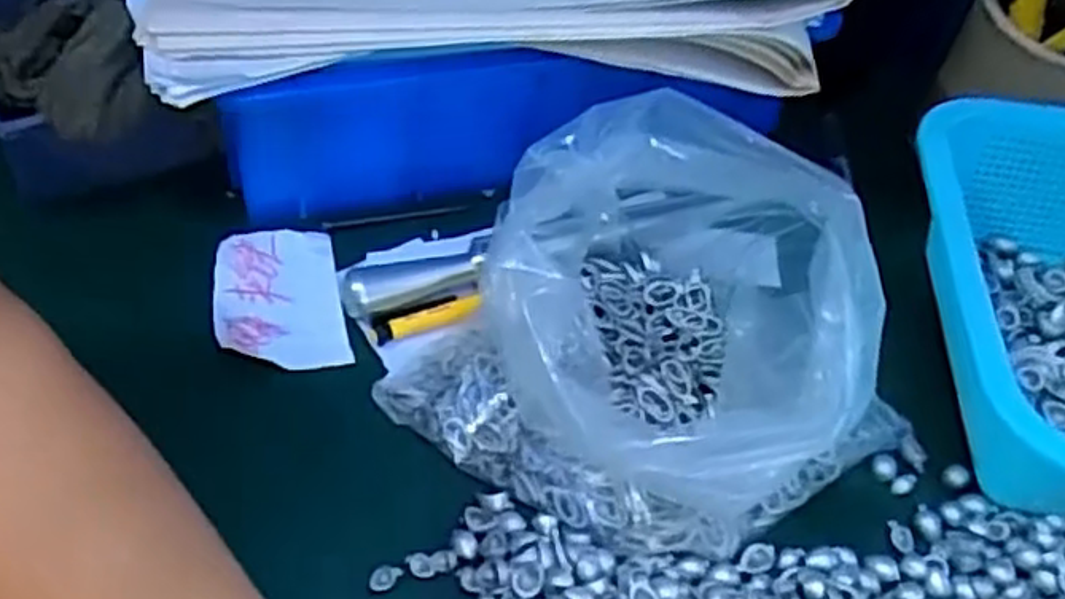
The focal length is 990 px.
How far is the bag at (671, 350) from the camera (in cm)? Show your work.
Opposite edges: (512, 181), (904, 434)
Real span ≈ 17.6 cm
Span in pixels = sqrt((904 - 512)^2 + (434 - 181)^2) = 467 px
Depth = focal length * real span / span in pixels = 990 * 17.6 / 467 = 37.3 cm
